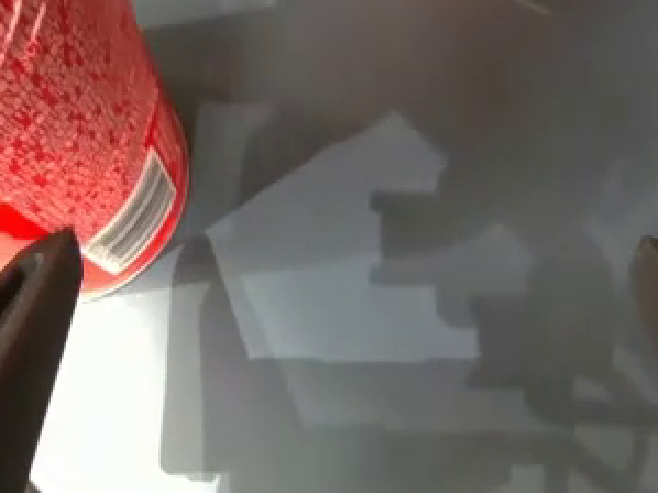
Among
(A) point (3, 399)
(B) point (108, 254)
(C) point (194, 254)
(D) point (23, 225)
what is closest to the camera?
(A) point (3, 399)

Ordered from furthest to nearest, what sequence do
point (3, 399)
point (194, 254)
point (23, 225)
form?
point (194, 254) > point (23, 225) > point (3, 399)

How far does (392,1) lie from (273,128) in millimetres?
53

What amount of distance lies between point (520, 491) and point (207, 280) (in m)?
0.099

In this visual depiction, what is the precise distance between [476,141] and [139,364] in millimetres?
111

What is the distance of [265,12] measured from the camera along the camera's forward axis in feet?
0.688

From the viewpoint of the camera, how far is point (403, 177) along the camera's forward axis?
0.667 feet

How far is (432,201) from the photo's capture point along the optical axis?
0.203 metres

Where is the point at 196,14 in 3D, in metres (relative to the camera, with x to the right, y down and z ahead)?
(-0.038, -0.066, 0.207)

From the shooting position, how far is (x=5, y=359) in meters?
0.088

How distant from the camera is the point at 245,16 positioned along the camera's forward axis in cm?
20.9

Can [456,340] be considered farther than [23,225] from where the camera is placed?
Yes

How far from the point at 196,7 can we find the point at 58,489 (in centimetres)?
13.6

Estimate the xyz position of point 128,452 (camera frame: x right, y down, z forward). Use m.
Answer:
(-0.051, 0.052, 0.179)

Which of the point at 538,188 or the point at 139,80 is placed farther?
the point at 538,188

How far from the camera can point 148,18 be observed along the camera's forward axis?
0.205 meters

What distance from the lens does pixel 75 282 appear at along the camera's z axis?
119 millimetres

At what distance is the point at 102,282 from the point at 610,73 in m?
0.157

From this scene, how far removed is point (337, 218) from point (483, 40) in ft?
0.229

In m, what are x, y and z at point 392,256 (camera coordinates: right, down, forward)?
(0.017, 0.003, 0.198)

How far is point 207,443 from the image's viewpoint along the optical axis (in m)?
0.182

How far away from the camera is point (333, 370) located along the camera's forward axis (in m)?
0.189

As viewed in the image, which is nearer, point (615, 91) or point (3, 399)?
point (3, 399)
